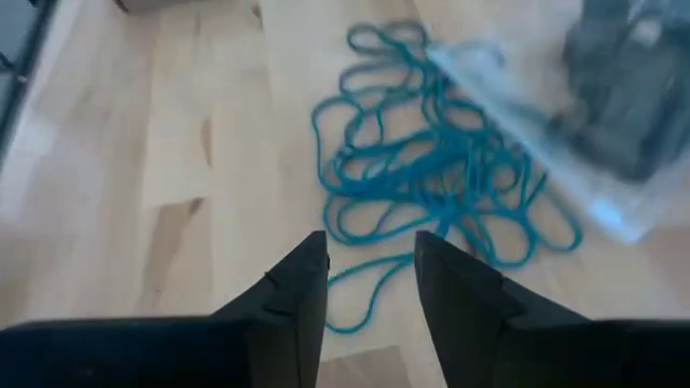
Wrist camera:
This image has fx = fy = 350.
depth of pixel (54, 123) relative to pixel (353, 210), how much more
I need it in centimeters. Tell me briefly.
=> Around 4.9 cm, I think.
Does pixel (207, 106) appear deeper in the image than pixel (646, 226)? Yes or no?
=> yes
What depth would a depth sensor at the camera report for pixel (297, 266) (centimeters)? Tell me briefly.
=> About 7.8 cm.
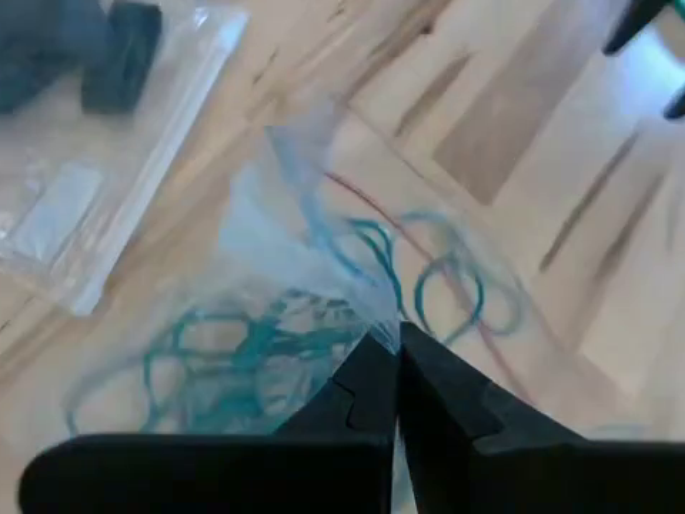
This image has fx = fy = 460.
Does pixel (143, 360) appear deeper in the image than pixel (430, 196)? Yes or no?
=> no
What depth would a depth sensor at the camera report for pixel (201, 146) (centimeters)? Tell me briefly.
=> About 22.4 cm.
